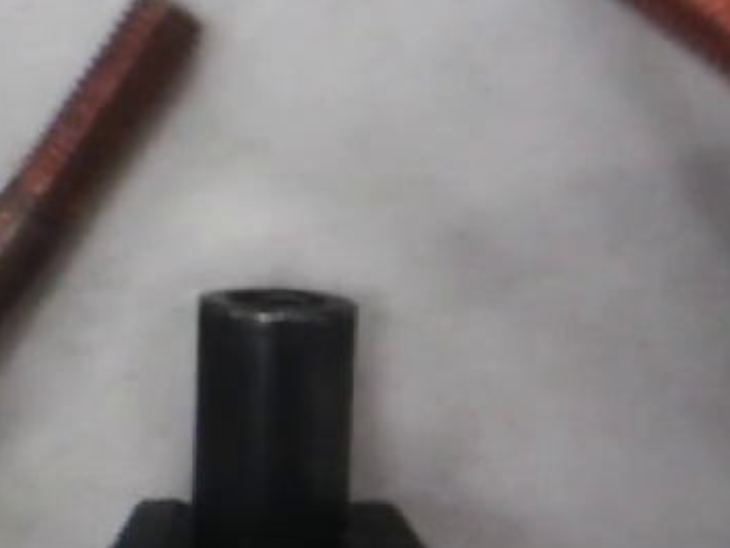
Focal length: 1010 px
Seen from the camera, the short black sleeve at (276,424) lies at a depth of 106 mm.
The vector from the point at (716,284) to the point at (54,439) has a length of 82 mm.
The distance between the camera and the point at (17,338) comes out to 125 mm.
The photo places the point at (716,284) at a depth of 119 mm.
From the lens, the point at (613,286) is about 120 mm away.
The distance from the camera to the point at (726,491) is 122 mm.
